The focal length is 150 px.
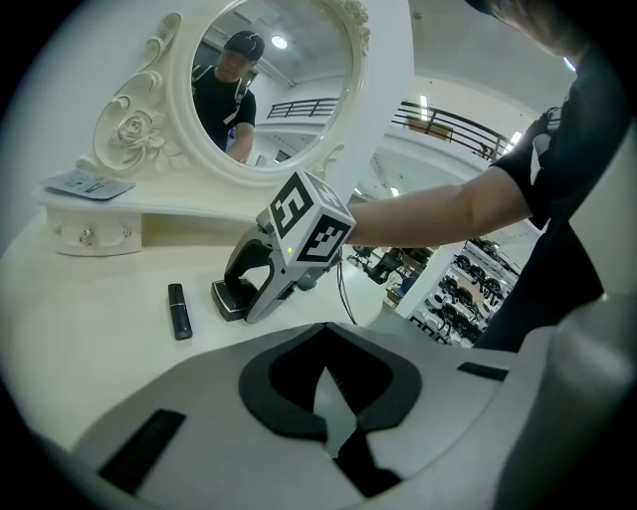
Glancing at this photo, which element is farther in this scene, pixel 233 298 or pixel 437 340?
pixel 437 340

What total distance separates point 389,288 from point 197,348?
10.955 ft

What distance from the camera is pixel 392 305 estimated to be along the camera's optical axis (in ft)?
8.14

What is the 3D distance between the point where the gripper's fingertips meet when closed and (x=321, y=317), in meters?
0.18

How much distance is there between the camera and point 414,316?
7.395 ft

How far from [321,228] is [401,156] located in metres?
2.95

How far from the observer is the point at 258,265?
0.826ft

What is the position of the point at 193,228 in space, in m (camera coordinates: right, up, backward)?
(-0.313, 0.058, -0.309)

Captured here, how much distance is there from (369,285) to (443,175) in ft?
8.62

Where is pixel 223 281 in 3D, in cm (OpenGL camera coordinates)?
(-15.0, -4.6, -21.0)

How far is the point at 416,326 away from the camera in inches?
86.15

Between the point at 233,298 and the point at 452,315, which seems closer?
the point at 233,298

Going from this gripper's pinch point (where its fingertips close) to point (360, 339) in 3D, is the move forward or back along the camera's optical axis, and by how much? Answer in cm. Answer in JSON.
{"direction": "back", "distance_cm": 3.1}

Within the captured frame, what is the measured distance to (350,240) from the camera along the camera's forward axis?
210mm

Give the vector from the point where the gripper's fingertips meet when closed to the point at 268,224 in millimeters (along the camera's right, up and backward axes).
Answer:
(-68, 85, -60)

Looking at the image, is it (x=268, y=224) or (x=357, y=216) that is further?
(x=357, y=216)

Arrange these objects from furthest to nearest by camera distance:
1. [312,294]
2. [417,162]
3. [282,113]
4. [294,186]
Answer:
[282,113], [417,162], [312,294], [294,186]

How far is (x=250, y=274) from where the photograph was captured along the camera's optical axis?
28.9 cm

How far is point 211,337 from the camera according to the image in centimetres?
14.4

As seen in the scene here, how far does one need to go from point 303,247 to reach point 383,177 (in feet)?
14.05

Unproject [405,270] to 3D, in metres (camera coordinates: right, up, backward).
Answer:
(2.183, -0.472, -3.528)

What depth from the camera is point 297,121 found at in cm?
313.0

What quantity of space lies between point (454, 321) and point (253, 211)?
280.8 centimetres

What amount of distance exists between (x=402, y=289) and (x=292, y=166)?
3.14 m

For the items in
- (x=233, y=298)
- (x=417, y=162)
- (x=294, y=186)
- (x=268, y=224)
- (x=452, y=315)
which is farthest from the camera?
(x=417, y=162)

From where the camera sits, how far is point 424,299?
208.9 cm

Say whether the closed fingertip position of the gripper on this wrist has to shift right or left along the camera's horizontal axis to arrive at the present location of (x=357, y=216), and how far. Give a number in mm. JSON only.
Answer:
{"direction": "right", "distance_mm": 43}
